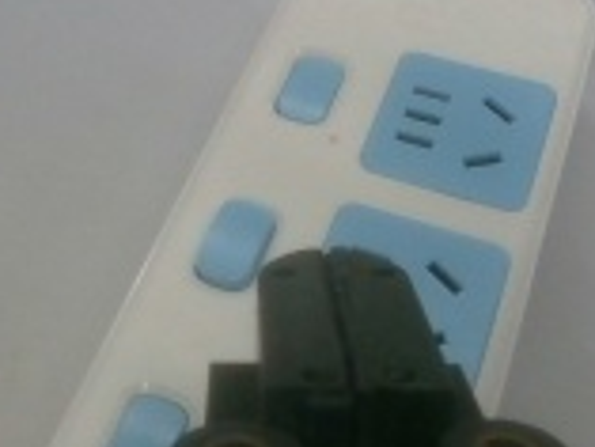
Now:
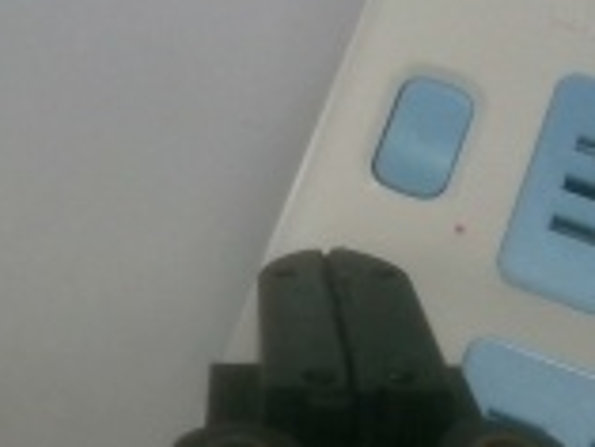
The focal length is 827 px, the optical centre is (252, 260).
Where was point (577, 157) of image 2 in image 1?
[414, 97]
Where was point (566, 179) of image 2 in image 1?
[406, 111]
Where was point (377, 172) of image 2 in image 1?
[277, 109]
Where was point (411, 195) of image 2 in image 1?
[300, 122]
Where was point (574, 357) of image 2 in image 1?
[413, 215]
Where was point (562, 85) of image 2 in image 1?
[404, 57]
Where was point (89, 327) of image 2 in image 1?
[68, 255]
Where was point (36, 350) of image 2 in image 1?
[25, 271]
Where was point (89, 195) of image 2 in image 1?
[75, 167]
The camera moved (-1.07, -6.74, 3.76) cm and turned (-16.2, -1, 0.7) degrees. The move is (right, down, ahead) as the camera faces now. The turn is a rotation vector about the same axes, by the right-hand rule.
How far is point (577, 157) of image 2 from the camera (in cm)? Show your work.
In image 1: (414, 97)
Lens distortion: small
Corrected for the turn = (414, 97) rotated by (16.2, 1, -0.7) degrees = (443, -171)
Shift in y = -171 − 157 = -328 px
Pixels from centre = -171 − 260 = -431 px
Depth = (focal length × move down − pixels from centre × move ahead) ÷ shift = (827 × (-6.74) − (-431) × 3.76) ÷ (-328) = (-5573.98 − (-1620.56)) ÷ (-328) = -3953.42 ÷ (-328) = 12.1 cm
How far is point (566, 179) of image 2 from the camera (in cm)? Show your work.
In image 1: (406, 111)
Lens distortion: small
Corrected for the turn = (406, 111) rotated by (16.2, 1, -0.7) degrees = (434, -154)
Shift in y = -154 − 179 = -333 px
Pixels from centre = -154 − 260 = -414 px
Depth = (focal length × move down − pixels from centre × move ahead) ÷ shift = (827 × (-6.74) − (-414) × 3.76) ÷ (-333) = (-5573.98 − (-1556.64)) ÷ (-333) = -4017.34 ÷ (-333) = 12.1 cm
